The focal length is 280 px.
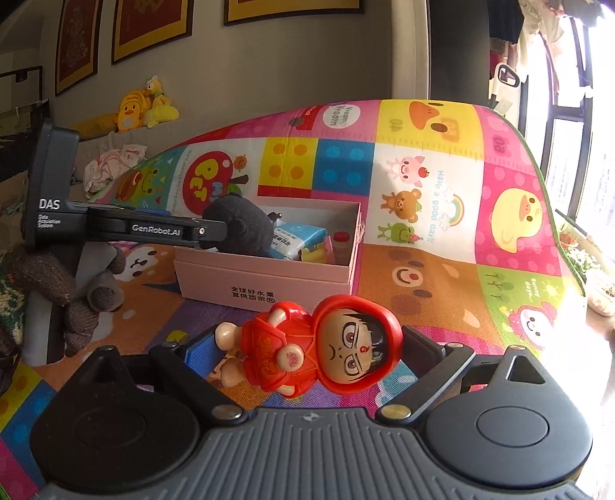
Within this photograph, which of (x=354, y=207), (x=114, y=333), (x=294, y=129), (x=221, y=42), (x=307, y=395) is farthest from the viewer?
(x=221, y=42)

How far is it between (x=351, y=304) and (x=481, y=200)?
0.442m

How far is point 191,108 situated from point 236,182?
45.25 inches

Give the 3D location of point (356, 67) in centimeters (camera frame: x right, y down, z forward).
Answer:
(20.7, -87.4, 108.4)

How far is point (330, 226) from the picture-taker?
1.461ft

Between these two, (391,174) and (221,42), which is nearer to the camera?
(391,174)

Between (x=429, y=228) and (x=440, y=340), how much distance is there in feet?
0.844

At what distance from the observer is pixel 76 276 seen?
157mm

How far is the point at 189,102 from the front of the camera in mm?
1290

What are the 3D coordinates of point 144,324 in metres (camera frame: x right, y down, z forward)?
(-0.192, 0.074, 0.284)

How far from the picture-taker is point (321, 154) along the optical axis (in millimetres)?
484

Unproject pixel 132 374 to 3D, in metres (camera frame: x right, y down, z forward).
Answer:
(-0.060, 0.039, 0.077)

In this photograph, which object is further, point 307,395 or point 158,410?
point 307,395

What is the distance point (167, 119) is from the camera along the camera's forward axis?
1.201 metres

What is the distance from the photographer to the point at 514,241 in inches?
17.21

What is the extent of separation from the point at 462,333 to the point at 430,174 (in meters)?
0.288

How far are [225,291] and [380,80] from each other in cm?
122.6

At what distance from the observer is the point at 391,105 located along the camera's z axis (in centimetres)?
49.2

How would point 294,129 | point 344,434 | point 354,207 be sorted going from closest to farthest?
1. point 344,434
2. point 354,207
3. point 294,129

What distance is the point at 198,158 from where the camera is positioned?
0.535 meters

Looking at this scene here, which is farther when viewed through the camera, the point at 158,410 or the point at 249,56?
the point at 249,56

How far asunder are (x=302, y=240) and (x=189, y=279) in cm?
14.9

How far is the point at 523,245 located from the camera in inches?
17.04
